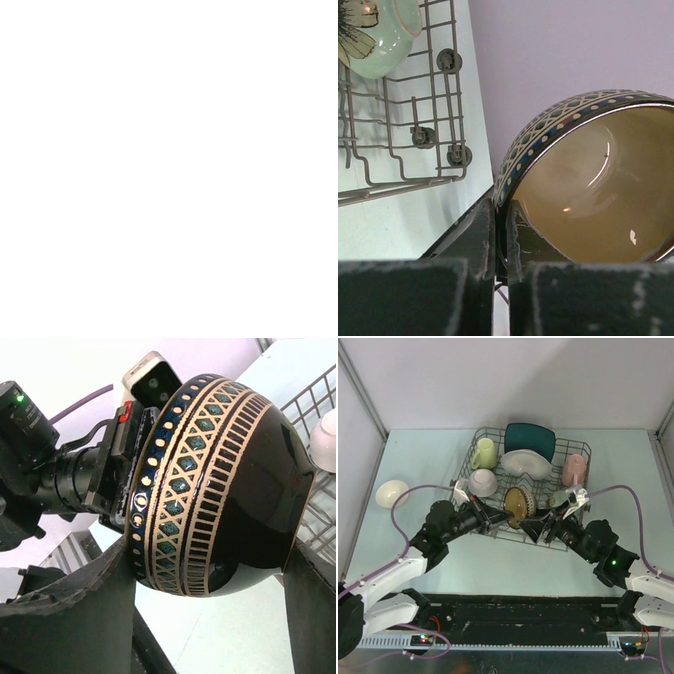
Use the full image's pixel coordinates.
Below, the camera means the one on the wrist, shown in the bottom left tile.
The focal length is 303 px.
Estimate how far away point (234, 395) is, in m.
0.116
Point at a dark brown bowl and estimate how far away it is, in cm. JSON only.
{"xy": [222, 478], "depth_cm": 10.5}
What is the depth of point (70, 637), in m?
0.070
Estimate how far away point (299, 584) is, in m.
0.108
